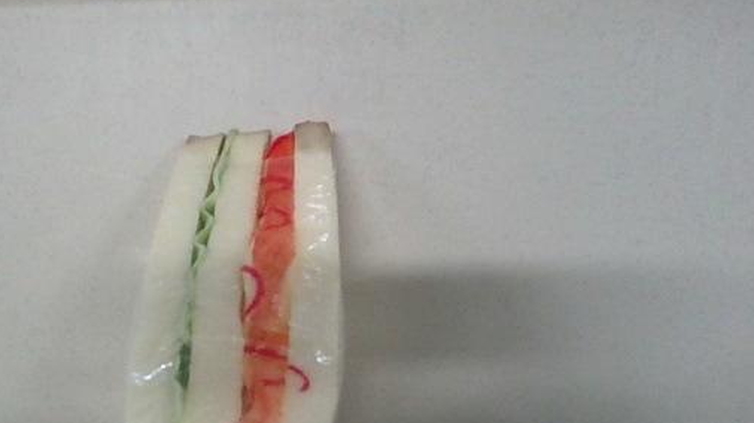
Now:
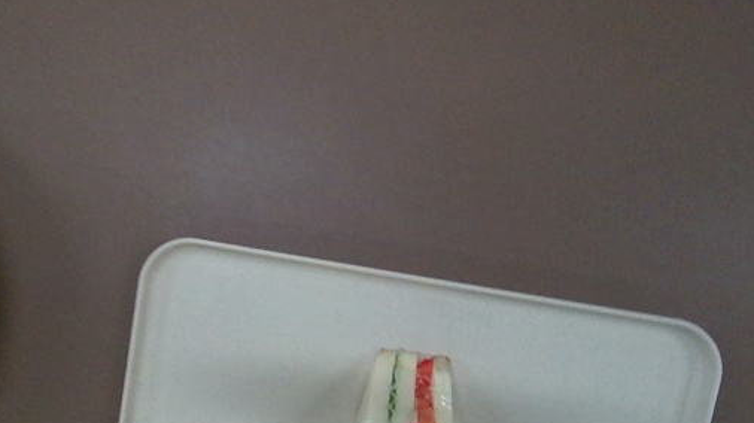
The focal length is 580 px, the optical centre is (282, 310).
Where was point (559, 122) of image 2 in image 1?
out of view
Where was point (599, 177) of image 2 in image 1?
out of view
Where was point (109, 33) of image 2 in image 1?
out of view
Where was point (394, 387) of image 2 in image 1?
[209, 203]
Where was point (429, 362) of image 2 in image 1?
[288, 141]
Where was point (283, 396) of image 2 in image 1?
[32, 274]
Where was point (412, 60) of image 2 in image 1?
out of view
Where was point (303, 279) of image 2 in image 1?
[3, 23]
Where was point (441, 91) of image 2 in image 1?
out of view
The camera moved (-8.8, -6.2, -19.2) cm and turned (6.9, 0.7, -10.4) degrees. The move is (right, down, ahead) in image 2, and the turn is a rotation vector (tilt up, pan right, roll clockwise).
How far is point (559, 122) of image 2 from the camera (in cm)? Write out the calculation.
Same point in image 1: out of view, so can't triangulate
Estimated depth ~ 36.4 cm
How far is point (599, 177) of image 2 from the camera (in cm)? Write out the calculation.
Same point in image 1: out of view, so can't triangulate
Estimated depth ~ 36.5 cm
